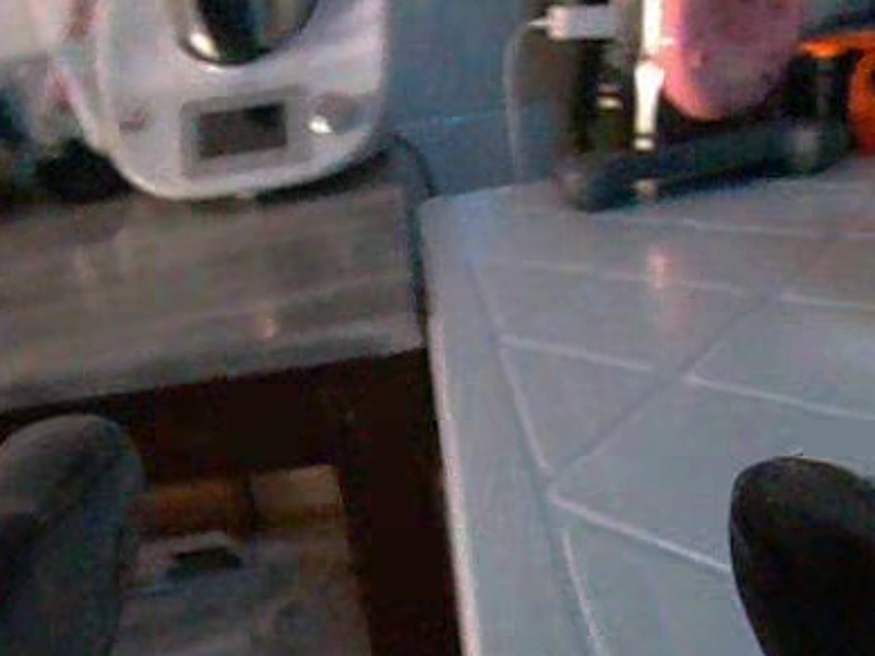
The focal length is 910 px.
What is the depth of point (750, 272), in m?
0.464
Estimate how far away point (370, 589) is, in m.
0.592
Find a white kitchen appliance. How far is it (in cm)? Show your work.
Position in the image: (232, 77)
Endpoints: (93, 40), (388, 40)
Size in the image = 388 - 93 = 295 px
Actual size ≈ 29.6 cm
Distance = focal length · actual size / size in the image = 910 · 29.6 / 295 = 91.3 cm
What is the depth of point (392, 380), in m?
0.506
